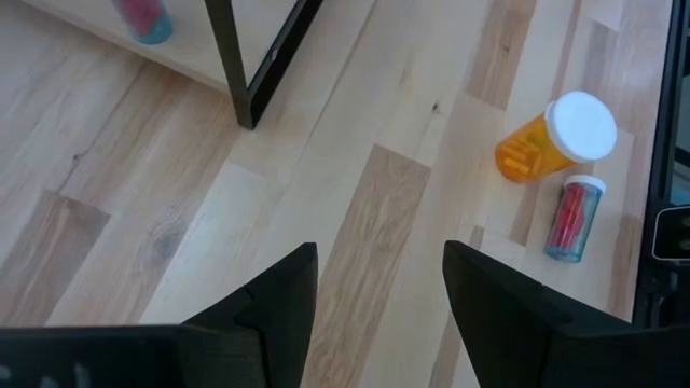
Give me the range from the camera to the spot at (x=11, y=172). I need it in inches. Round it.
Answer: 8
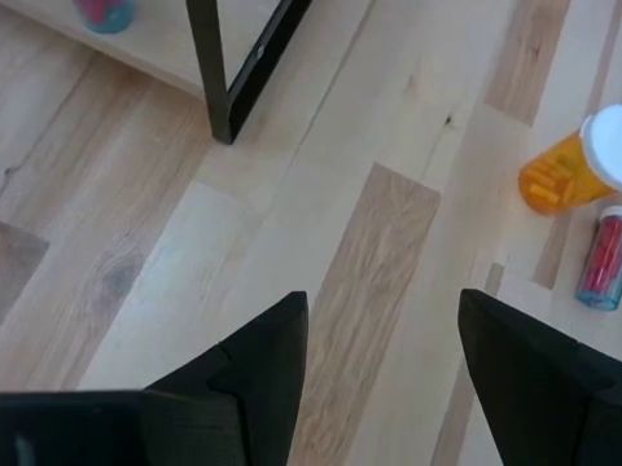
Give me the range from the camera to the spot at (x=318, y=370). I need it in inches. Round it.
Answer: 9
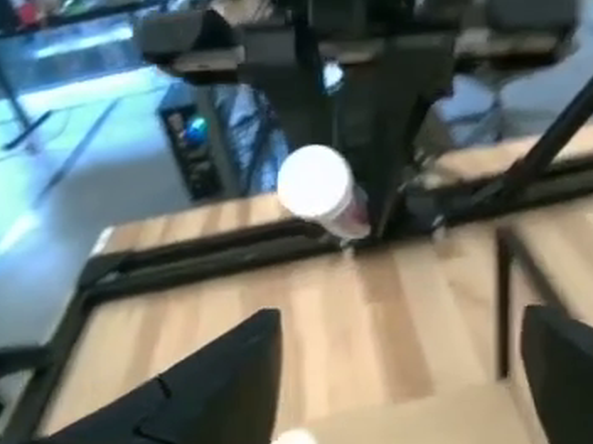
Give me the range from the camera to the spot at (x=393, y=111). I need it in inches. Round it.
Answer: 8
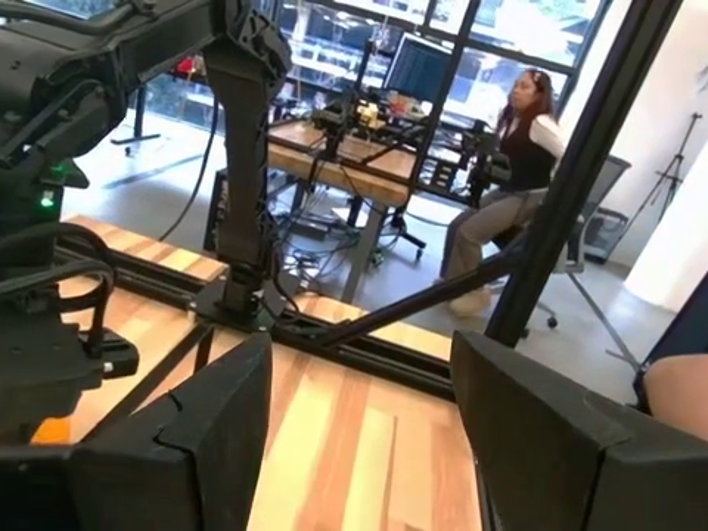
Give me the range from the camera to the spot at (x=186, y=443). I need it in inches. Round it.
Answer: 2
